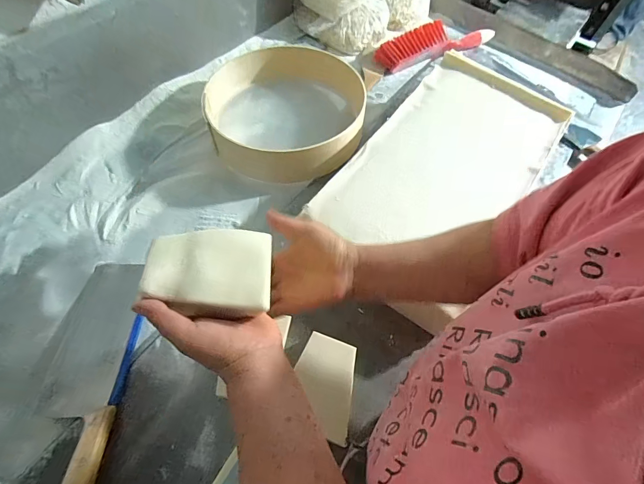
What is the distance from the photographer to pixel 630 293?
6.61 inches

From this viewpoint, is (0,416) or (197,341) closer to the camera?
(197,341)

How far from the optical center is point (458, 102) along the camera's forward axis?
0.649m

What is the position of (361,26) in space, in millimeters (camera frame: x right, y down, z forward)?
(90, -494, 827)

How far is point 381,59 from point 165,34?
44.8cm

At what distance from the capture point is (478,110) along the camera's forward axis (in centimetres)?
65.1

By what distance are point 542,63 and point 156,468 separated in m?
1.092

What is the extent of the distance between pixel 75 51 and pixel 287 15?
51.2cm

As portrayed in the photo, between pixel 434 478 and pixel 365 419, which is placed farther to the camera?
pixel 365 419

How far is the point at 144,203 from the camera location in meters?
0.604

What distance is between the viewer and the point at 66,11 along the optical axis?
1.719 feet

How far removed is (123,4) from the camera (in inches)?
22.94

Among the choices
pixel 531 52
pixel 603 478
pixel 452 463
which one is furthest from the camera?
pixel 531 52

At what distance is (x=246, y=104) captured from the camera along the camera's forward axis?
72.3cm

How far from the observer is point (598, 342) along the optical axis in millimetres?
172

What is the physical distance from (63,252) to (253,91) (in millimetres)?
453

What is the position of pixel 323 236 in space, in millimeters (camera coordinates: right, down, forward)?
(2, -6, 393)

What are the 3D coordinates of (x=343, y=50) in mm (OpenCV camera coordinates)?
(50, -439, 827)

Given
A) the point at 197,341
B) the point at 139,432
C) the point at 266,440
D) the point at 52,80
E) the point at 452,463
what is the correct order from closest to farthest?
the point at 452,463 → the point at 266,440 → the point at 197,341 → the point at 139,432 → the point at 52,80

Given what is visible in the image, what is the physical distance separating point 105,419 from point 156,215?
0.305 meters

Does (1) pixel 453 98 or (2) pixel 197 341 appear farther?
(1) pixel 453 98

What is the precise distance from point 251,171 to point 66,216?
0.994 feet

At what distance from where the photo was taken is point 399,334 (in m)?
0.512
